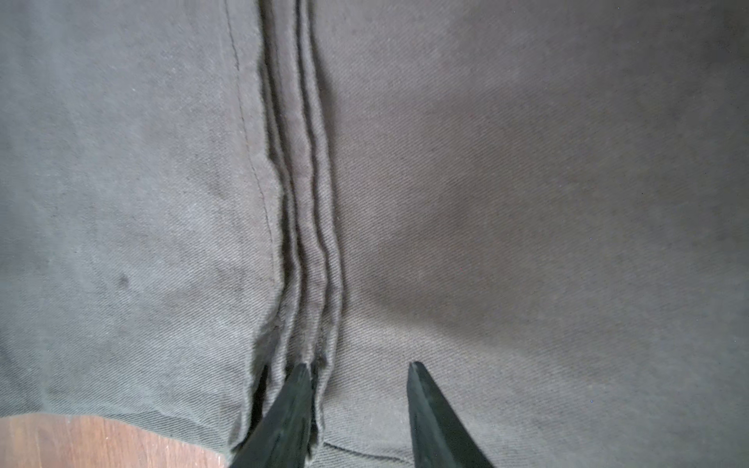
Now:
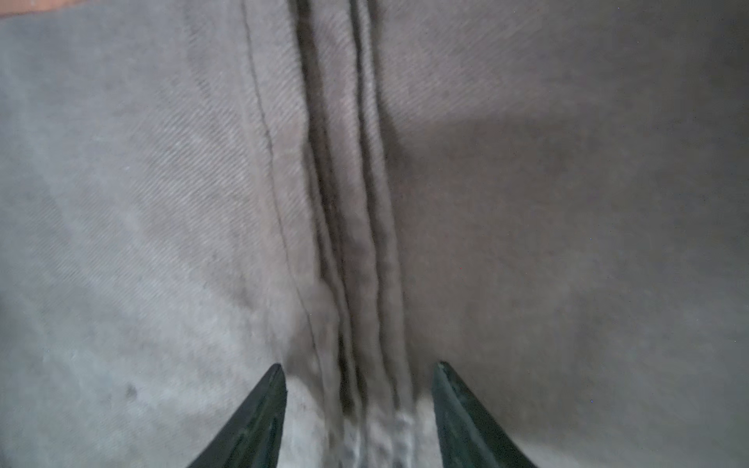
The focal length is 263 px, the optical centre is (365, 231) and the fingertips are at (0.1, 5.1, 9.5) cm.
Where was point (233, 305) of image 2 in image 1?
[208, 193]
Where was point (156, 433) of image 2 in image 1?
[141, 313]
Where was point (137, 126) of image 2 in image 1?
[144, 55]
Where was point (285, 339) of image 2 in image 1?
[248, 222]
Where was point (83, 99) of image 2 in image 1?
[103, 36]
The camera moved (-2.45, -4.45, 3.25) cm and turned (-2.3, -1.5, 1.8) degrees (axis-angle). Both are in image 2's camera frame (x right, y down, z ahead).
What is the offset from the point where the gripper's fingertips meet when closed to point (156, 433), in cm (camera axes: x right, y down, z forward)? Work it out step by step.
Match in image 1: (141, 313)
Lens distortion: small
Corrected for the turn = (141, 313) rotated by (2.3, 1.5, -1.8) degrees = (158, 307)
Shift in y = 307 - 433 = -126 px
Pixels from centre = 307 - 231 = 76 px
Depth = (focal length * move down - pixels from centre * move ahead) / shift = (263 * (-4.45) - 76 * 3.25) / (-126) = (-1170.35 - 247) / (-126) = -1417.35 / (-126) = 11.2 cm
Right of the camera ≈ -8.9 cm
Down from the camera ≈ 8.0 cm
Offset = (right, down, depth) - fingertips = (-8.9, 8.0, 11.2) - (0.1, 5.1, 9.5) = (-9.0, 2.9, 1.7) cm
If I closed now, would that point be between the fingertips? no
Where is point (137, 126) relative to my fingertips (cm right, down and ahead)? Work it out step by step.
Match in image 1: (144, 55)
Lens distortion: small, but non-square pixels can throw off triangulation
Depth ≈ 9.3 cm
Right of the camera ≈ -8.1 cm
Down from the camera ≈ -3.5 cm
Offset = (right, down, depth) - fingertips = (-8.1, -3.5, 9.3) - (0.1, 5.1, 9.5) = (-8.2, -8.6, -0.2) cm
If I closed now, would that point be between the fingertips? no
